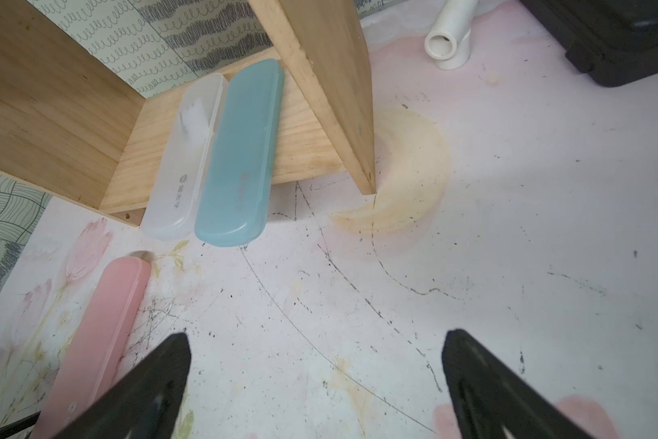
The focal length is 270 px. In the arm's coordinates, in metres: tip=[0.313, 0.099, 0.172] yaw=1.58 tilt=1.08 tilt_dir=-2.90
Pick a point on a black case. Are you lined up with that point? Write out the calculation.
Black case: at (615, 4)
Where the gripper would land if lowered vertically: (394, 364)
Gap right in the image ≈ 0.209 m
Gap up in the image ≈ 0.214 m
Image right, in the arm's axes = (cos(yaw), sin(yaw)) = (cos(1.58), sin(1.58)) = (-0.009, 1.000)
Image up, in the arm's axes = (-sin(yaw), cos(yaw)) = (-1.000, -0.009)
Move = gap right * image right + gap up * image up = 0.209 * (-0.009, 1.000) + 0.214 * (-1.000, -0.009) = (-0.216, 0.207) m
Goal = tip + move = (0.313, 0.099) + (-0.216, 0.207) = (0.097, 0.306) m
Length of the move = sqrt((-0.216)^2 + 0.207^2) = 0.299 m
Lined up (within 0.02 m)? 0.299 >= 0.02, so no
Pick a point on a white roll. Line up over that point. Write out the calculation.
White roll: at (450, 27)
Where the gripper would land if lowered vertically: (394, 364)
Gap right in the image ≈ 0.108 m
Gap up in the image ≈ 0.270 m
Image right, in the arm's axes = (cos(yaw), sin(yaw)) = (cos(1.58), sin(1.58)) = (-0.009, 1.000)
Image up, in the arm's axes = (-sin(yaw), cos(yaw)) = (-1.000, -0.009)
Move = gap right * image right + gap up * image up = 0.108 * (-0.009, 1.000) + 0.270 * (-1.000, -0.009) = (-0.271, 0.106) m
Goal = tip + move = (0.313, 0.099) + (-0.271, 0.106) = (0.042, 0.205) m
Length of the move = sqrt((-0.271)^2 + 0.106^2) = 0.291 m
Already lined up (within 0.02 m)? 0.291 >= 0.02, so no
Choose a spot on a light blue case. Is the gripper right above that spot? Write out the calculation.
Light blue case: at (237, 188)
Where the gripper would land if lowered vertically: (394, 364)
Gap right in the image ≈ -0.115 m
Gap up in the image ≈ 0.135 m
Image right, in the arm's axes = (cos(yaw), sin(yaw)) = (cos(1.58), sin(1.58)) = (-0.009, 1.000)
Image up, in the arm's axes = (-sin(yaw), cos(yaw)) = (-1.000, -0.009)
Move = gap right * image right + gap up * image up = -0.115 * (-0.009, 1.000) + 0.135 * (-1.000, -0.009) = (-0.134, -0.116) m
Goal = tip + move = (0.313, 0.099) + (-0.134, -0.116) = (0.179, -0.017) m
Length of the move = sqrt((-0.134)^2 + (-0.116)^2) = 0.177 m
Lined up (within 0.02 m)? 0.177 >= 0.02, so no
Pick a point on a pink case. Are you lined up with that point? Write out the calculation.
Pink case: at (88, 367)
Where the gripper would land if lowered vertically: (394, 364)
Gap right in the image ≈ -0.364 m
Gap up in the image ≈ -0.002 m
Image right, in the arm's axes = (cos(yaw), sin(yaw)) = (cos(1.58), sin(1.58)) = (-0.009, 1.000)
Image up, in the arm's axes = (-sin(yaw), cos(yaw)) = (-1.000, -0.009)
Move = gap right * image right + gap up * image up = -0.364 * (-0.009, 1.000) + (-0.002) * (-1.000, -0.009) = (0.005, -0.364) m
Goal = tip + move = (0.313, 0.099) + (0.005, -0.364) = (0.318, -0.265) m
Length of the move = sqrt(0.005^2 + (-0.364)^2) = 0.364 m
Lined up (within 0.02 m)? 0.364 >= 0.02, so no
